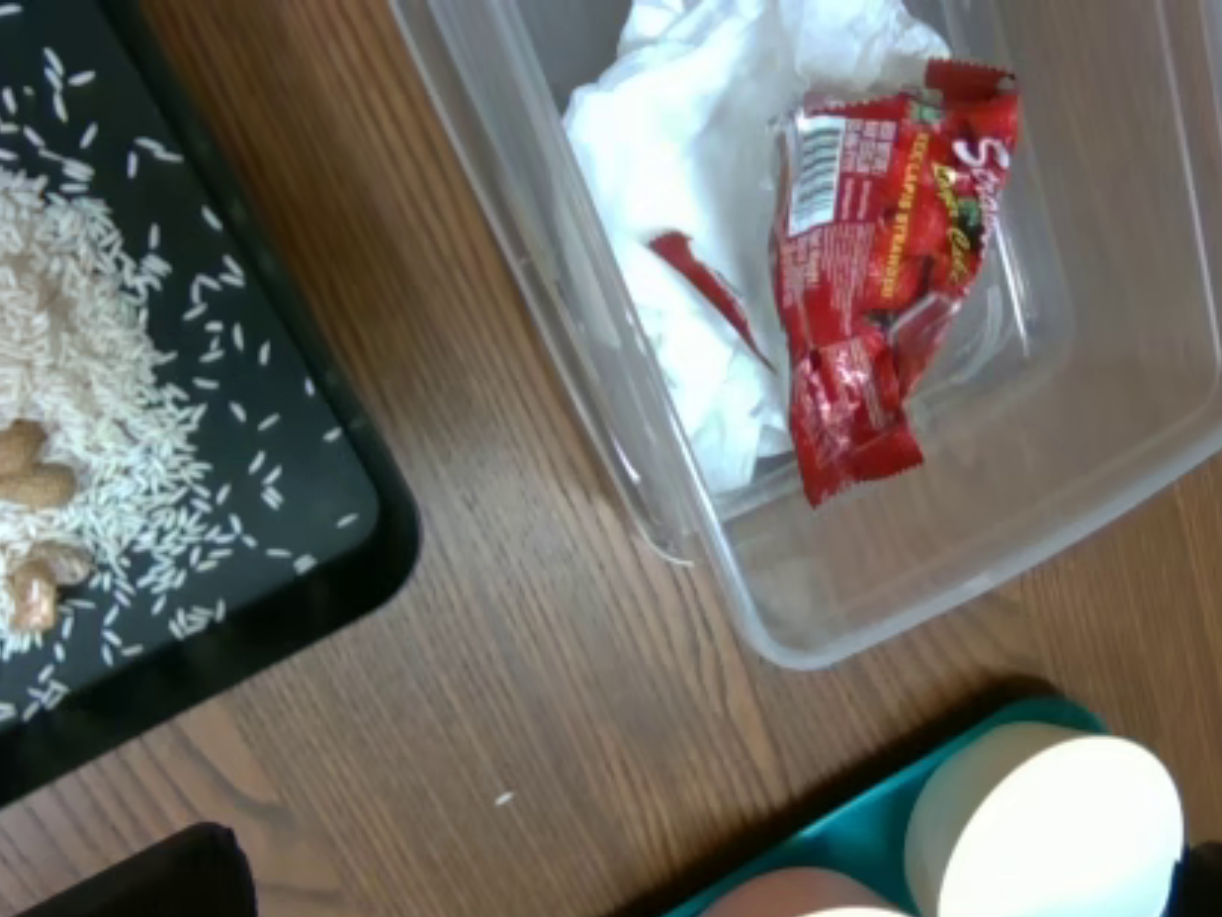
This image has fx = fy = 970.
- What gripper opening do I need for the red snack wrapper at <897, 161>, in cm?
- About 6.1 cm
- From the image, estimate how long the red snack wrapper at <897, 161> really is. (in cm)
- About 11.8 cm
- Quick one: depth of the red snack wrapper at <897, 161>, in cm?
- About 27.2 cm
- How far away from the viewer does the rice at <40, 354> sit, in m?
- About 0.255 m
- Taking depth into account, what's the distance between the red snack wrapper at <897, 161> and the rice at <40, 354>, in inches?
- About 9.4 in
